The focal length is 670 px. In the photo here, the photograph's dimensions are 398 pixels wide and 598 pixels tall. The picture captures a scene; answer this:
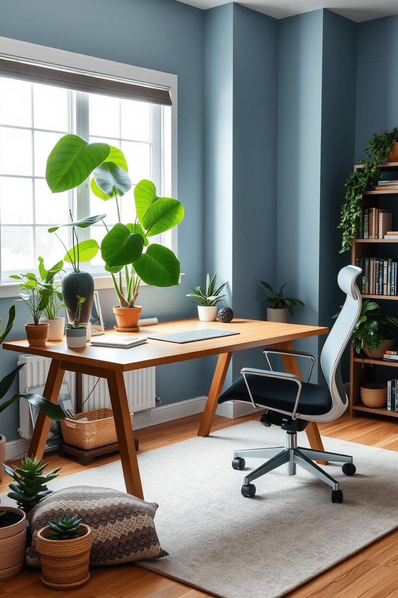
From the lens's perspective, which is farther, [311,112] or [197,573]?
[311,112]

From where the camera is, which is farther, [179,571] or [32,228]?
[32,228]

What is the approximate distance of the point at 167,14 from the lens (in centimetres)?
434

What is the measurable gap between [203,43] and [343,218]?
1.55m

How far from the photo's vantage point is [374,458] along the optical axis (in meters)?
3.68

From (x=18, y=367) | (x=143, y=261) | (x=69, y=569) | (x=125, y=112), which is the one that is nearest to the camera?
(x=69, y=569)

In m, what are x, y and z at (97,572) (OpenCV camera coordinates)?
(-0.37, 0.99, 2.43)

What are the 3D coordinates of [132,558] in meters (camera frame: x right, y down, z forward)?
(-0.24, 0.94, 2.46)

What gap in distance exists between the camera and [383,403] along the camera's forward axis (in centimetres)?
460

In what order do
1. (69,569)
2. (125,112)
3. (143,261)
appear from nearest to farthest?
(69,569), (143,261), (125,112)

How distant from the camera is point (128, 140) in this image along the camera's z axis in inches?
167

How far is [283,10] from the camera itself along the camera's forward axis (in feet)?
15.1

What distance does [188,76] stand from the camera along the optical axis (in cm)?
452

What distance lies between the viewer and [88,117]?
13.1 feet

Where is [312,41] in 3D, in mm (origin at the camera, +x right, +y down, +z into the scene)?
(783, -1781, 4638)

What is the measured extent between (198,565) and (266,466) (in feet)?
2.67

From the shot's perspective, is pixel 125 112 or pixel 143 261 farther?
pixel 125 112

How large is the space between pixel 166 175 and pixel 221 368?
1.35m

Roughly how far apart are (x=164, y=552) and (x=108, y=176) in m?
1.94

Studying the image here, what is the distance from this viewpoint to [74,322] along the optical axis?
10.5ft

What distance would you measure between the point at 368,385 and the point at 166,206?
2.00 m

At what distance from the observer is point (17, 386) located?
365 cm

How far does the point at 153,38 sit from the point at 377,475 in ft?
9.63
